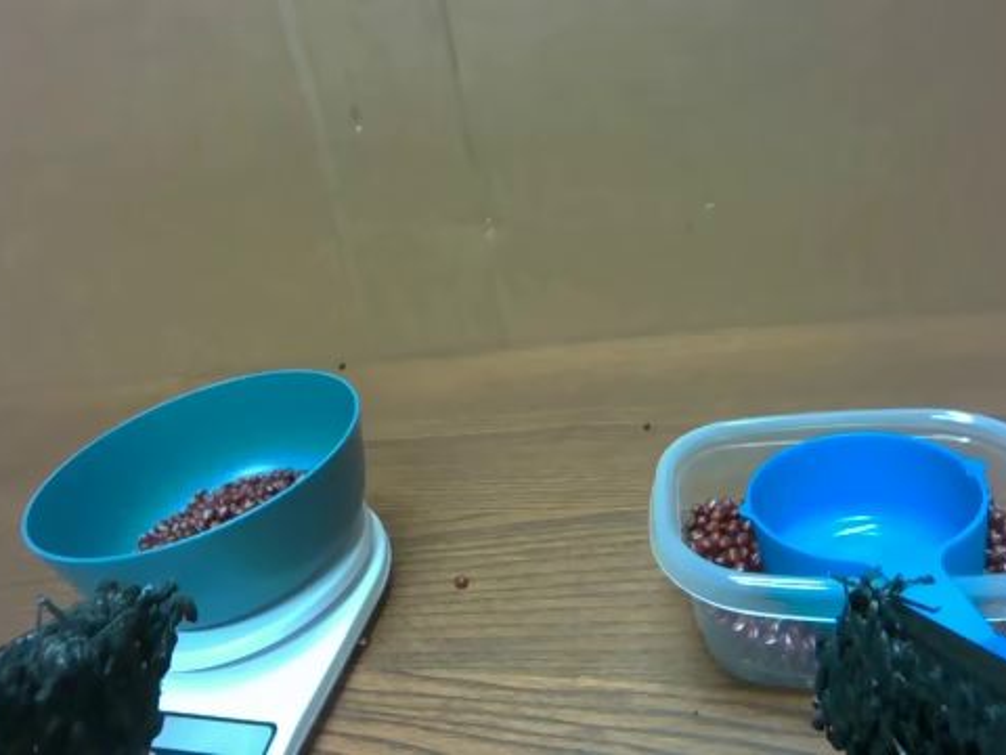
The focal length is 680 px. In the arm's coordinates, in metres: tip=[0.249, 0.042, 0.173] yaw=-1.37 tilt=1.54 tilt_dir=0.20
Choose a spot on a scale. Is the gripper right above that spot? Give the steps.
Scale: pixel (258, 667)
Where the gripper would land: below the image
Error right in the image ≈ -0.145 m
Error up in the image ≈ 0.150 m
Image right, in the arm's axes = (cos(yaw), sin(yaw)) = (cos(-1.37), sin(-1.37)) = (0.199, -0.980)
Image up, in the arm's axes = (-sin(yaw), cos(yaw)) = (0.980, 0.199)
Move = error right × image right + error up × image up = -0.145 × (0.199, -0.980) + 0.150 × (0.980, 0.199) = (0.118, 0.172) m
Target = tip + move = (0.249, 0.042) + (0.118, 0.172) = (0.367, 0.214) m
Length of the move = √(0.118² + 0.172²) = 0.209 m
Lined up (within 0.02 m)? 0.209 ≥ 0.02, so no
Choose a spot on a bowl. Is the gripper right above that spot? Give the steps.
Bowl: pixel (273, 420)
Where the gripper would land: below the image
Error right in the image ≈ -0.170 m
Error up in the image ≈ 0.299 m
Image right, in the arm's axes = (cos(yaw), sin(yaw)) = (cos(-1.37), sin(-1.37)) = (0.199, -0.980)
Image up, in the arm's axes = (-sin(yaw), cos(yaw)) = (0.980, 0.199)
Move = error right × image right + error up × image up = -0.170 × (0.199, -0.980) + 0.299 × (0.980, 0.199) = (0.259, 0.226) m
Target = tip + move = (0.249, 0.042) + (0.259, 0.226) = (0.508, 0.268) m
Length of the move = √(0.259² + 0.226²) = 0.344 m
Lined up (within 0.02 m)? 0.344 ≥ 0.02, so no
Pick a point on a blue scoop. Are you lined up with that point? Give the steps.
Blue scoop: pixel (864, 502)
Where the gripper would land: below the image
Error right in the image ≈ 0.139 m
Error up in the image ≈ 0.180 m
Image right, in the arm's axes = (cos(yaw), sin(yaw)) = (cos(-1.37), sin(-1.37)) = (0.199, -0.980)
Image up, in the arm's axes = (-sin(yaw), cos(yaw)) = (0.980, 0.199)
Move = error right × image right + error up × image up = 0.139 × (0.199, -0.980) + 0.180 × (0.980, 0.199) = (0.204, -0.100) m
Target = tip + move = (0.249, 0.042) + (0.204, -0.100) = (0.453, -0.058) m
Length of the move = √(0.204² + (-0.100)²) = 0.227 m
Lined up (within 0.02 m)? 0.227 ≥ 0.02, so no
